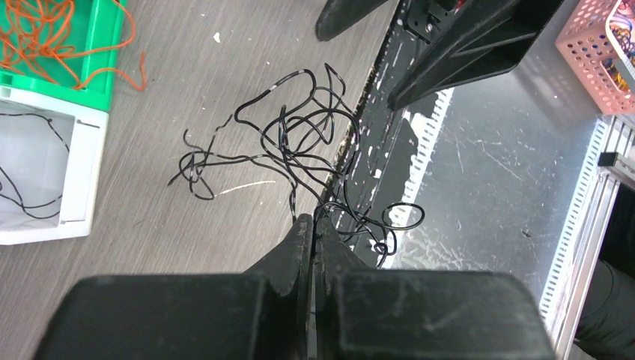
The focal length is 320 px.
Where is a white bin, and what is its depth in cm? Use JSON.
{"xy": [52, 172], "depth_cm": 31.7}
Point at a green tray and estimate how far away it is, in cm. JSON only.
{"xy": [98, 16], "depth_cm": 28.9}
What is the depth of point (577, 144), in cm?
60.2
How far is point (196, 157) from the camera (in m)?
0.37
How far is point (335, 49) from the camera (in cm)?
42.2
